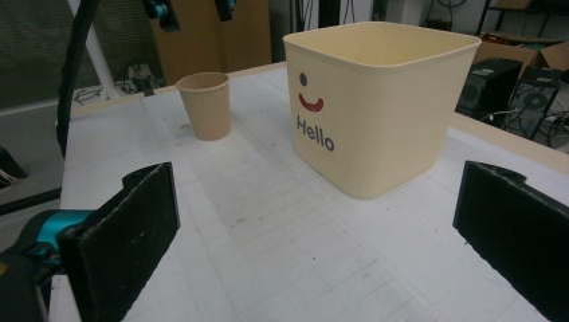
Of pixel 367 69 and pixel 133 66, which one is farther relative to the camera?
pixel 133 66

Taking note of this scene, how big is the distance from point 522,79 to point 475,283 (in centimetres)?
173.7

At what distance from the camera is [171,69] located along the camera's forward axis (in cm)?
192.3

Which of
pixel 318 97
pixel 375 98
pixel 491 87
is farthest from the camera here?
pixel 491 87

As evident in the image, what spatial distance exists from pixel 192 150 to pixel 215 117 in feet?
0.186

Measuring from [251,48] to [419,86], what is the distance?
6.560 feet

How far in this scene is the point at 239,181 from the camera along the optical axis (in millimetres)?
345

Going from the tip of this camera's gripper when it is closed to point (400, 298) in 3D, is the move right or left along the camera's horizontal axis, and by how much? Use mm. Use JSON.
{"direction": "right", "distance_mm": 79}

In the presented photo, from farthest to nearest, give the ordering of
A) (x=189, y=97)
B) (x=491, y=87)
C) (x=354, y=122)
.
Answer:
(x=491, y=87), (x=189, y=97), (x=354, y=122)

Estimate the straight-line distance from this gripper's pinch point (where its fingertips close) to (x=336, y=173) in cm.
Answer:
21.1

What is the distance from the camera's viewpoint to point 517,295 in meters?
0.217

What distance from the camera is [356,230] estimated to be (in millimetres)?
275

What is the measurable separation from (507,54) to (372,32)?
2.320 meters

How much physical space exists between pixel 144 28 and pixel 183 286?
2.296 metres

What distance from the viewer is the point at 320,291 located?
22.5 centimetres

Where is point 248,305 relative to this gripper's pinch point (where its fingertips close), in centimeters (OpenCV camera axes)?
(-3.5, 10.2, 10.6)

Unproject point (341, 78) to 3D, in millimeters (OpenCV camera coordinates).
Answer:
(50, -72, 254)

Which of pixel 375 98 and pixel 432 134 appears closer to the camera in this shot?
pixel 375 98

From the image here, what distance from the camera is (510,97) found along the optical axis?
1705mm

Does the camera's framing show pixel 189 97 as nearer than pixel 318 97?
No

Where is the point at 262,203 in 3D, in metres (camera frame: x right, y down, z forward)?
(-0.023, 0.045, 0.312)

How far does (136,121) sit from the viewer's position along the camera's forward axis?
19.44 inches

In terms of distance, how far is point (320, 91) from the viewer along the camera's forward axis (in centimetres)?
28.7

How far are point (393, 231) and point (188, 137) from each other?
1.029 ft

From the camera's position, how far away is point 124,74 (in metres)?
2.144

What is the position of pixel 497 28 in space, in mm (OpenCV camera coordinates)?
(2218, -1373, 3012)

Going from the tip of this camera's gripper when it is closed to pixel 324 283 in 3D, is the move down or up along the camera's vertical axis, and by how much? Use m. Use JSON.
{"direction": "down", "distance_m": 0.091}
